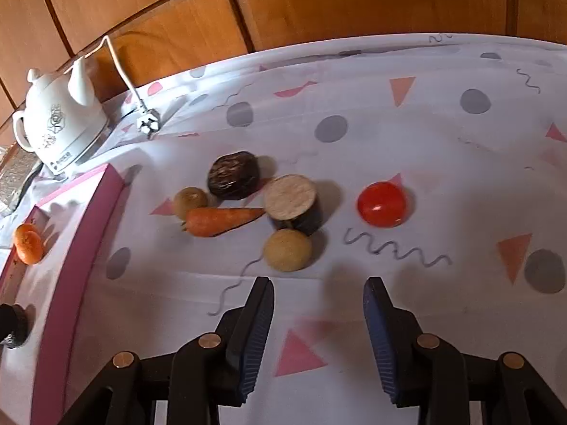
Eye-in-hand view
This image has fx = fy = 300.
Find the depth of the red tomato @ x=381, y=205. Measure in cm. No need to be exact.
Approx. 17 centimeters
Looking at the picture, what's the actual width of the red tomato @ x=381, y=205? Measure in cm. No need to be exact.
Approx. 3 centimeters
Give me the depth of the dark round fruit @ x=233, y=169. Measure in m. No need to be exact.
Approx. 0.21 meters
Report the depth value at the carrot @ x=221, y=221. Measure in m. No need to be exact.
Approx. 0.20 meters
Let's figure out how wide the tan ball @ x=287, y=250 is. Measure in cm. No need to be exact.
Approx. 3 centimeters
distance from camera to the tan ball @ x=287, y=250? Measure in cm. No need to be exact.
Approx. 16 centimeters
